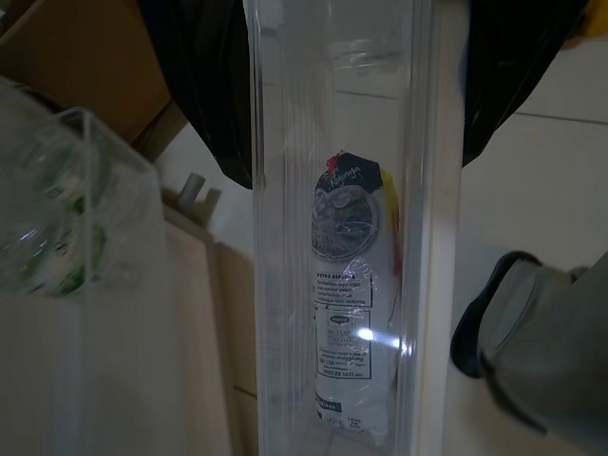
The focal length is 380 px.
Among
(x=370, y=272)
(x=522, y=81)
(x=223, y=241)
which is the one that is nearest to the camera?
(x=522, y=81)

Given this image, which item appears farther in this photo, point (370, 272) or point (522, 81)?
point (370, 272)

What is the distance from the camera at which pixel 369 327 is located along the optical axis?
111 mm

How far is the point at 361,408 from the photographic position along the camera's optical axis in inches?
4.64

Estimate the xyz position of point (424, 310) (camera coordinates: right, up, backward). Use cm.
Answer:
(2.7, -1.7, -8.5)

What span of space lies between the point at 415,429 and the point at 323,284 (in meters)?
0.046

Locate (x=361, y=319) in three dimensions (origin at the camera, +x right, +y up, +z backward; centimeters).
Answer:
(1.7, -2.5, -11.2)

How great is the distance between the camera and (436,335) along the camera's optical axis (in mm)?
87

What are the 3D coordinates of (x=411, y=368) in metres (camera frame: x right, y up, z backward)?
(0.026, -0.033, -0.092)

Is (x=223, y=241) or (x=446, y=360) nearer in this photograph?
(x=446, y=360)

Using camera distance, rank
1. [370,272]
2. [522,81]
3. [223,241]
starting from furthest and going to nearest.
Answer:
[223,241] > [370,272] > [522,81]

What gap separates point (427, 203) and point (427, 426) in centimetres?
5.6

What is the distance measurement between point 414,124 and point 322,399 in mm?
94

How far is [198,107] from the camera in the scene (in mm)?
76

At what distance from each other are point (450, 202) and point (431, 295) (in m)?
0.021

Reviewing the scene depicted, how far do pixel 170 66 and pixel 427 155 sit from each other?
0.172 ft

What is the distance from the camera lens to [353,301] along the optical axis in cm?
11.2

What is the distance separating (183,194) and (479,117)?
0.679 metres

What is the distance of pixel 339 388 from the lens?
0.121m

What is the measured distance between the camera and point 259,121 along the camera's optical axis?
0.096 m

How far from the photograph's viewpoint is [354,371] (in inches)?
4.59

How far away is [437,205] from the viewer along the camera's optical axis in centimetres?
7.7

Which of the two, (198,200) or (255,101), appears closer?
(255,101)
